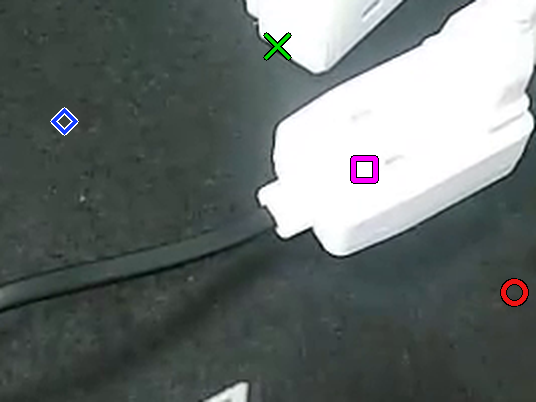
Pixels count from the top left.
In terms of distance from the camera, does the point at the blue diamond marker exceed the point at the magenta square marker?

yep

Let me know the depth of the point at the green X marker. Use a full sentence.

The scene depth at the point at the green X marker is 21.9 cm.

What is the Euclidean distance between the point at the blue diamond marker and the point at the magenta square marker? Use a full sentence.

The real-world distance between the point at the blue diamond marker and the point at the magenta square marker is approximately 7.3 cm.

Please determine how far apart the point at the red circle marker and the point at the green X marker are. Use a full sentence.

Taking depth into account, the point at the red circle marker and the point at the green X marker are 8.0 cm apart.

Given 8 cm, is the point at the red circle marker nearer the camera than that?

nope

